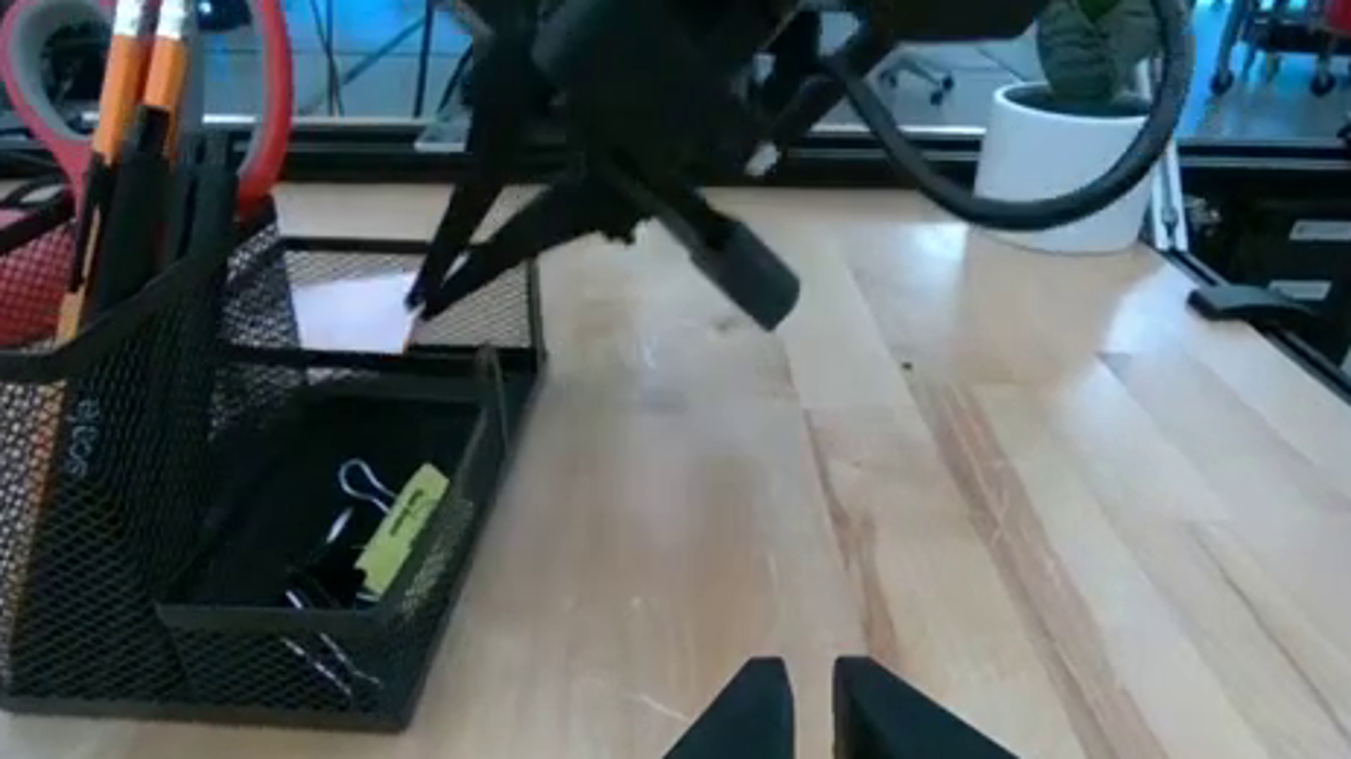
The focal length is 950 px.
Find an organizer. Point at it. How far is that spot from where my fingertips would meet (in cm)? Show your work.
Where the fingertips would meet: at (801, 688), depth: about 11.0 cm
Organizer: at (100, 471), depth: about 19.5 cm
Forward = object depth - fingertip depth = 19.5 - 11.0 = 8.5 cm
Right of the fingertips: about -13.8 cm
Down from the fingertips: about -3.0 cm
Straight-line distance = sqrt(forward^2 + right^2 + down^2) = sqrt(8.5^2 + (-13.8)^2 + (-3.0)^2) = 16.5 cm
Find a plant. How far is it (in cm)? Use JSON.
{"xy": [1086, 62], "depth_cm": 49.9}
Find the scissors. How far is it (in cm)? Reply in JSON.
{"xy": [21, 77], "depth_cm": 24.9}
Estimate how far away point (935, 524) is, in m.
0.313
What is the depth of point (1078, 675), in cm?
25.7
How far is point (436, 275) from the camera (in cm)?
31.8
